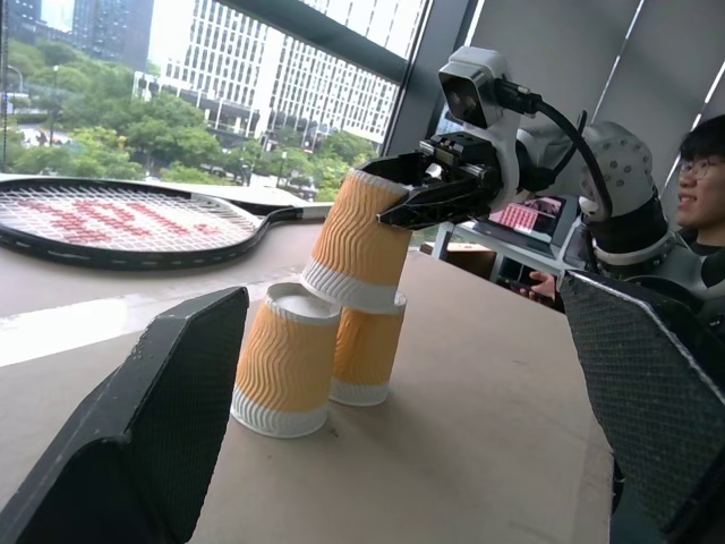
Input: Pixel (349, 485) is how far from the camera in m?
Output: 0.265 meters
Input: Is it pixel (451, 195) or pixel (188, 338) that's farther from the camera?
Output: pixel (451, 195)
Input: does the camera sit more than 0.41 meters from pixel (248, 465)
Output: no
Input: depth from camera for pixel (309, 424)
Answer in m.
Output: 0.296 meters
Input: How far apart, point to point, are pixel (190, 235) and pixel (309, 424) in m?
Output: 0.352 meters
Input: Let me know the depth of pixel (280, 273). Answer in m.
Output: 0.555 meters
